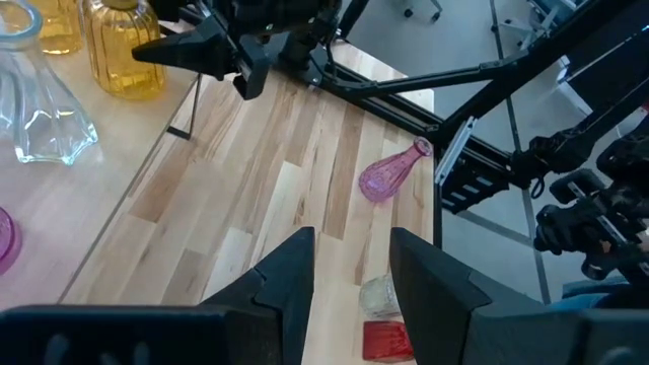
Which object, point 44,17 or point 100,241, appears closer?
point 44,17

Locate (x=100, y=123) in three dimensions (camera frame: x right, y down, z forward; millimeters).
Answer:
(-214, -59, 309)

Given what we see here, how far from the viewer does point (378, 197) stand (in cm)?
59.6

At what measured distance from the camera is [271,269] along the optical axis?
74mm

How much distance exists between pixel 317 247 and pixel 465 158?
46.0cm

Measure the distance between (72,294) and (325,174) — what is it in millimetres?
382

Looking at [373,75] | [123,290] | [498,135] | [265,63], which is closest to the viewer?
[265,63]

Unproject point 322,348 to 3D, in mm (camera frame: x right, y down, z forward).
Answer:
(-5, 223, 448)

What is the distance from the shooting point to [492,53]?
10.452ft

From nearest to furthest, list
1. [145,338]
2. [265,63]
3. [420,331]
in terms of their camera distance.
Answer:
[145,338], [420,331], [265,63]

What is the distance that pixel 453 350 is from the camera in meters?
0.066

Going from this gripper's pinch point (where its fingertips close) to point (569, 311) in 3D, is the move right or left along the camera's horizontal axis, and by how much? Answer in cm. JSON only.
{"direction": "right", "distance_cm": 2.0}

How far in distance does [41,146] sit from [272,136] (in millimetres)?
336

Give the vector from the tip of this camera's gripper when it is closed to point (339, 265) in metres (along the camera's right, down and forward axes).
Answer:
(0.010, 0.106, 0.405)

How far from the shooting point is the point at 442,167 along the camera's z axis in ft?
2.322

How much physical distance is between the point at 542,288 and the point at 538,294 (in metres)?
0.061

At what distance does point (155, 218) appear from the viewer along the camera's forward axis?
1.411 feet

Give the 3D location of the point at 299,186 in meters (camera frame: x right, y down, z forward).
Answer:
(-0.045, 0.001, 0.549)

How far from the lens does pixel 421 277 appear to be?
0.079 m

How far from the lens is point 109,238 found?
39.7 cm

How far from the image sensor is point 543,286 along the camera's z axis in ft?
6.344

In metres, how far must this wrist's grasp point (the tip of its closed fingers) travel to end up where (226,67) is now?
0.262

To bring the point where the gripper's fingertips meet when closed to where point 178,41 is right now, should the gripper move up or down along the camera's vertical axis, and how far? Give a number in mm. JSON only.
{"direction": "up", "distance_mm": 145}

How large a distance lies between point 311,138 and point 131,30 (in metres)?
0.358

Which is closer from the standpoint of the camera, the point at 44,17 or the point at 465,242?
the point at 44,17

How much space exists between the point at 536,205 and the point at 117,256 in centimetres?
258.7
